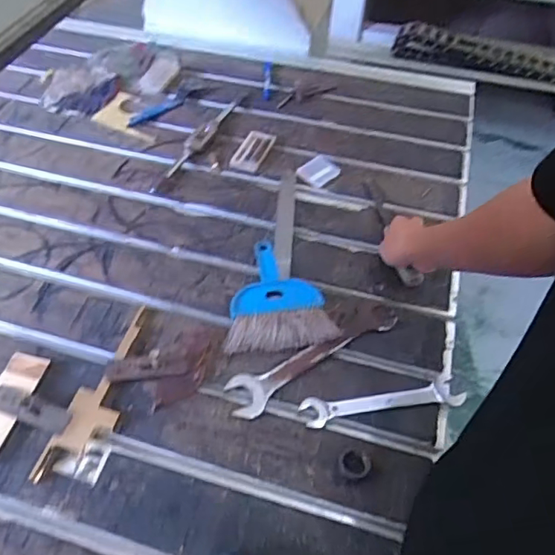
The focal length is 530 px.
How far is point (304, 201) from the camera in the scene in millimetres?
860

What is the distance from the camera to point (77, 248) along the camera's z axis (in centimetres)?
76.4

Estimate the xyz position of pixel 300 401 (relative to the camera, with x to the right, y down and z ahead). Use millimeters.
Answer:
(27, 149, 636)

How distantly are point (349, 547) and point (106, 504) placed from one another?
0.251 meters

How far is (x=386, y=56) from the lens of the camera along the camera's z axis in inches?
85.47

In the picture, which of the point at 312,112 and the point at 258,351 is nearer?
the point at 258,351

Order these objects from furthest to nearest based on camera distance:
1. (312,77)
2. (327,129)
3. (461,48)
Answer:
1. (461,48)
2. (312,77)
3. (327,129)

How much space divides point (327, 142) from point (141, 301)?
46.3 cm

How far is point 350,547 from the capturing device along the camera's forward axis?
52.5 centimetres

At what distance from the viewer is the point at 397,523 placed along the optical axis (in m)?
0.544

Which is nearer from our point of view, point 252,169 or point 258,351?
point 258,351

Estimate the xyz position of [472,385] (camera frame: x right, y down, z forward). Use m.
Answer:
(0.540, 0.304, 1.520)

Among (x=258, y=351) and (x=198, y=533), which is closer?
(x=198, y=533)

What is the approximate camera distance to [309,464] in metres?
0.581

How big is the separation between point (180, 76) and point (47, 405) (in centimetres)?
74.4

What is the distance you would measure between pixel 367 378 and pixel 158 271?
0.325 meters

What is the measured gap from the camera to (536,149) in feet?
7.394

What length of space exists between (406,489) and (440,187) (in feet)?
1.708

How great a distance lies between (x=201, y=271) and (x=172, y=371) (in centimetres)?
17.5

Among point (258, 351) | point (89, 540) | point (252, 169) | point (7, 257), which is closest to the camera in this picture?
point (89, 540)

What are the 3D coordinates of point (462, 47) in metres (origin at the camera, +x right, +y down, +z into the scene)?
(0.691, -0.865, 2.105)

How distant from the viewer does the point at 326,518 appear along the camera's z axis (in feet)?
1.796

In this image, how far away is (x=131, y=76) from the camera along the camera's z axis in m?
1.054
